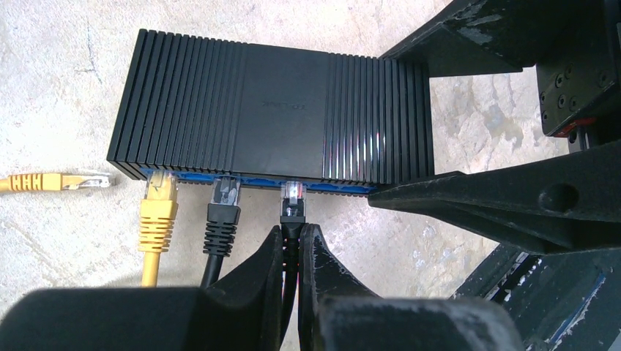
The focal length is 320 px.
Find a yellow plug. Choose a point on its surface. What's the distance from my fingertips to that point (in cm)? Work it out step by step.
Where the fingertips would meet: pixel (298, 230), depth ≈ 14.8 cm
Yellow plug: pixel (158, 205), depth ≈ 13.1 cm
Ahead = object depth - fingertip depth = 13.1 - 14.8 = -1.7 cm
Right of the fingertips ≈ -5.8 cm
Down from the fingertips ≈ -1.3 cm
Straight-line distance = √(ahead² + right² + down²) = √((-1.7)² + (-5.8)² + (-1.3)²) = 6.2 cm
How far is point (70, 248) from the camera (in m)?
0.168
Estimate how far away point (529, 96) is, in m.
0.285
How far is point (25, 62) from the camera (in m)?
0.166
